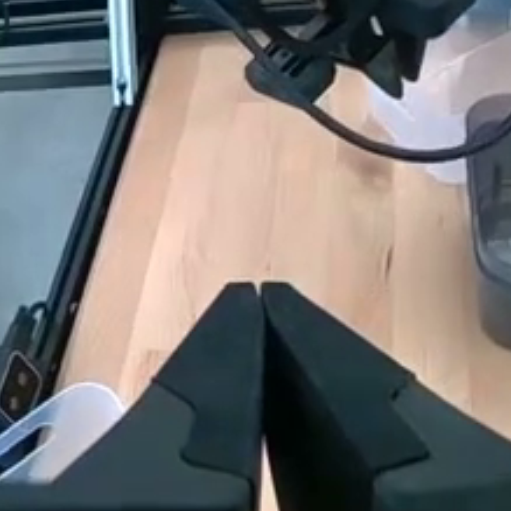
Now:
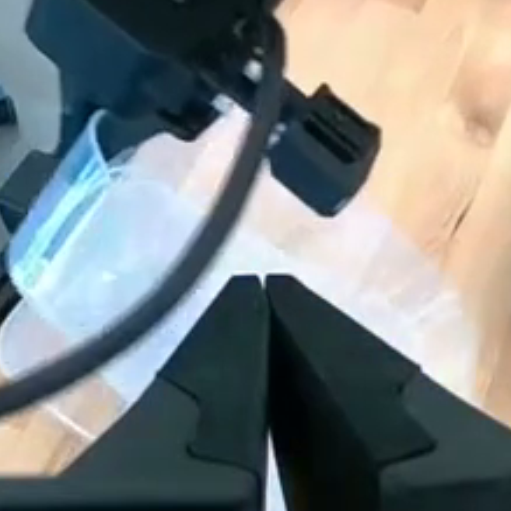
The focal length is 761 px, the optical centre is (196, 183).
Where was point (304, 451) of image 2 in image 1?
on the gripper
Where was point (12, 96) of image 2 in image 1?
out of view
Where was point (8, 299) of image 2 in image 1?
hidden
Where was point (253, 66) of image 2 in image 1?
moved
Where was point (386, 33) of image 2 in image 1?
[266, 127]
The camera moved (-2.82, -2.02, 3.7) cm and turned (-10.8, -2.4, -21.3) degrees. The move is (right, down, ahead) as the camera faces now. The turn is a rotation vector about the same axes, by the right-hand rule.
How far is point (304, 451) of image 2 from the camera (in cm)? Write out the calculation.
Match in image 1: it moves with the camera, so can't triangulate
Estimated depth ≈ 8.2 cm
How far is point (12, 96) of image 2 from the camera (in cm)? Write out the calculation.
Match in image 1: out of view, so can't triangulate
Estimated depth ≈ 179.5 cm
